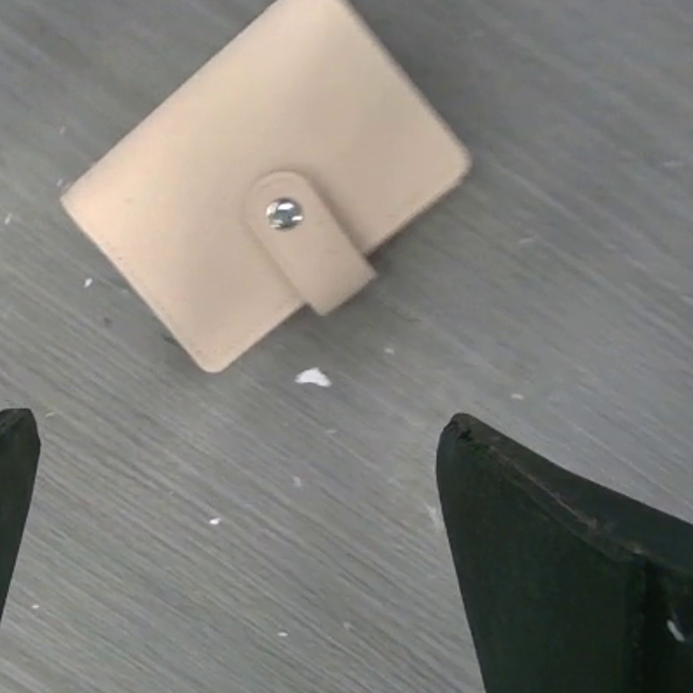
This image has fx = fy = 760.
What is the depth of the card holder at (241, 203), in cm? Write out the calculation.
Actual size ≈ 10.4 cm
Edge pixels: (142, 297), (402, 72)
Apparent size = sqrt((402 - 142)^2 + (297 - 72)^2) = 344 px
Distance from the camera = focal length * actual size / apparent size = 760 * 10.4 / 344 = 23.0 cm
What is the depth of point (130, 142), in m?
0.232
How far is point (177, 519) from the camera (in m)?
0.270
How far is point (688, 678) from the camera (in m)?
0.066
